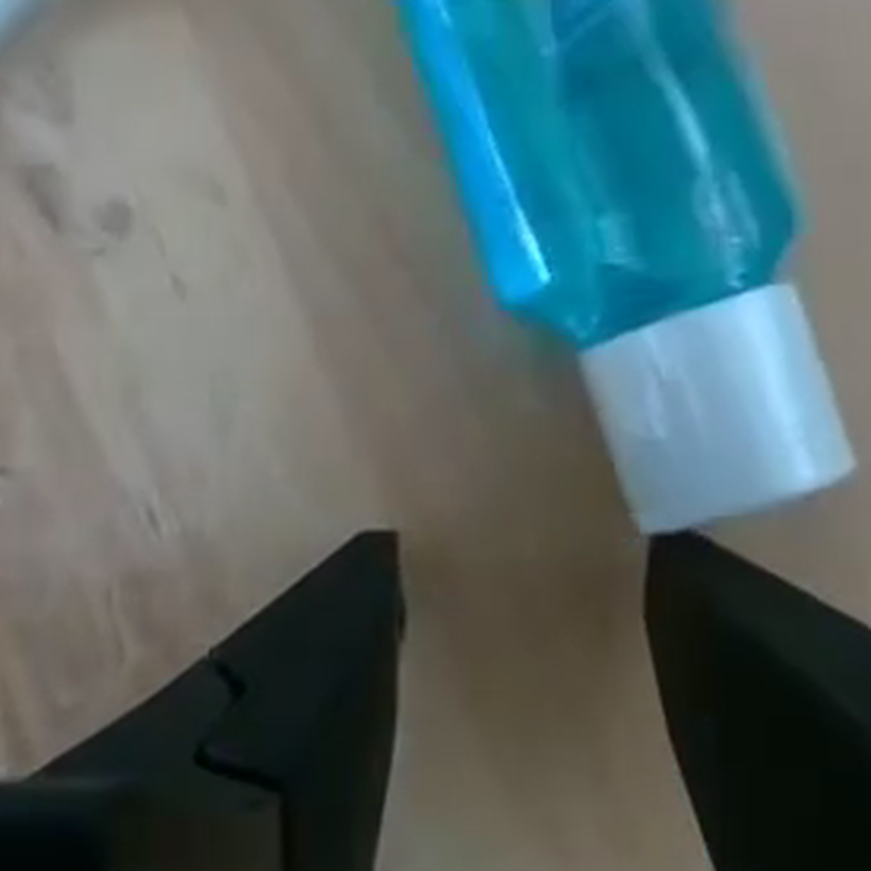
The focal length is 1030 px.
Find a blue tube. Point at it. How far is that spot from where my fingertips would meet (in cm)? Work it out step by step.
Where the fingertips would meet: pixel (515, 563), depth ~ 11.0 cm
Blue tube: pixel (587, 106), depth ~ 9.9 cm
Ahead = object depth - fingertip depth = 9.9 - 11.0 = -1.1 cm
Right of the fingertips ~ 0.6 cm
Down from the fingertips ~ -4.6 cm
Straight-line distance = sqrt(ahead**2 + right**2 + down**2) = sqrt((-1.1)**2 + 0.6**2 + (-4.6)**2) = 4.8 cm
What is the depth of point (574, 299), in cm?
10.0
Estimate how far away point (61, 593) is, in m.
0.11
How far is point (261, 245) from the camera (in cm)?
11.3
